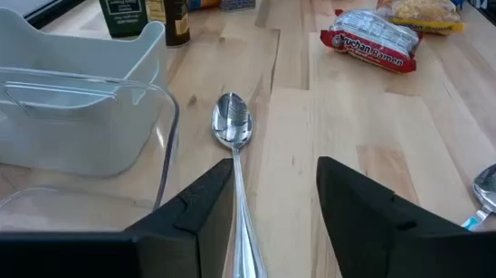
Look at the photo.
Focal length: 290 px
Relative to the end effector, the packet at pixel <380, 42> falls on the right.
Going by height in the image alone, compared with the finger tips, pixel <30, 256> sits lower.
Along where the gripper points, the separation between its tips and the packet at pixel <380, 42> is 28 cm.
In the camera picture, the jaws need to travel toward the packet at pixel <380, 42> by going up.
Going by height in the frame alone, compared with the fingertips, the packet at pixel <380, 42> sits higher.
